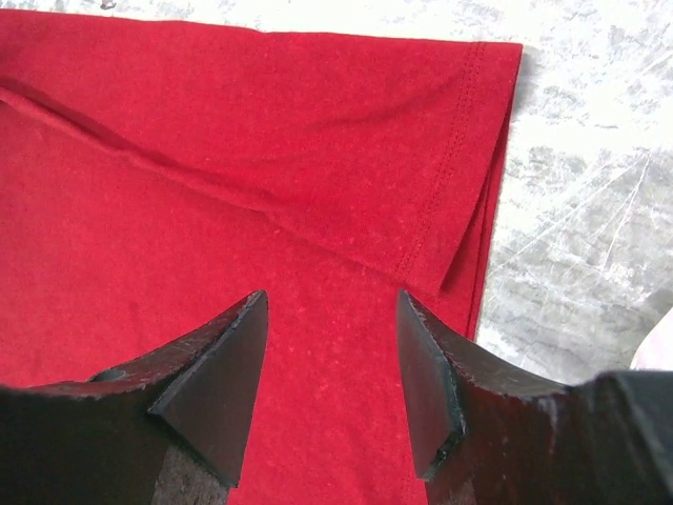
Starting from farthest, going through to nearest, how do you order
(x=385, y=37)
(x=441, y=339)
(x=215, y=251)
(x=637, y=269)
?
(x=215, y=251) > (x=385, y=37) > (x=637, y=269) > (x=441, y=339)

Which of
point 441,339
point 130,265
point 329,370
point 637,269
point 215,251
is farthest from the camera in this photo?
point 130,265

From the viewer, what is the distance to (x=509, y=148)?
217 millimetres

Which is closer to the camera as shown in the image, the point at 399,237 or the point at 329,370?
the point at 399,237

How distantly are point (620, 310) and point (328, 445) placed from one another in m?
0.188

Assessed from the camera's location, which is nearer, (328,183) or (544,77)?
(544,77)

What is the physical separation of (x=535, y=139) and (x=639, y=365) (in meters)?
0.122

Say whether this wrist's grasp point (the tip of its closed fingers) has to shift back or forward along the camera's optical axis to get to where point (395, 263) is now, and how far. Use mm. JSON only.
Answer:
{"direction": "forward", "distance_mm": 83}

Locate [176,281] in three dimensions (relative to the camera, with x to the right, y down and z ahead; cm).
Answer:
(-12.1, 2.2, 29.6)

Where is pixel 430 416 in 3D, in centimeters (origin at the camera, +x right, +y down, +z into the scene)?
(1.8, 3.5, 8.7)

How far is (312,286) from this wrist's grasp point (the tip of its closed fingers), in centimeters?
11.2

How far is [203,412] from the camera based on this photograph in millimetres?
84

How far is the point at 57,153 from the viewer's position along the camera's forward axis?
0.322 metres

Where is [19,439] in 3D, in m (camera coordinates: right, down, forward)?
(-0.034, 0.019, 0.042)

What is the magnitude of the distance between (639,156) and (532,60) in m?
0.070

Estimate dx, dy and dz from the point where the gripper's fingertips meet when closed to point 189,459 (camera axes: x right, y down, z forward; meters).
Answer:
(-0.024, 0.021, -0.072)

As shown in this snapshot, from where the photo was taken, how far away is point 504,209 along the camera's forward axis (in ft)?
0.724

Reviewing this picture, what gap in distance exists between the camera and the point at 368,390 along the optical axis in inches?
9.99

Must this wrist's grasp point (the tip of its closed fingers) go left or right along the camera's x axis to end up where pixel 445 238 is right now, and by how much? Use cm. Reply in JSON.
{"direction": "right", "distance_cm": 6.0}

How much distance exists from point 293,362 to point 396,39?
7.97 inches

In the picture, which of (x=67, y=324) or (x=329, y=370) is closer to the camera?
(x=329, y=370)

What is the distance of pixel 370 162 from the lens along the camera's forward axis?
0.782ft

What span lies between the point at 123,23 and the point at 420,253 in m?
0.260

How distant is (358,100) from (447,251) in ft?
0.325

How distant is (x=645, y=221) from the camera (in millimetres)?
200

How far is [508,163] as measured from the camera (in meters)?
0.218

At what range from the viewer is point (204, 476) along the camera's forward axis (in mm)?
85
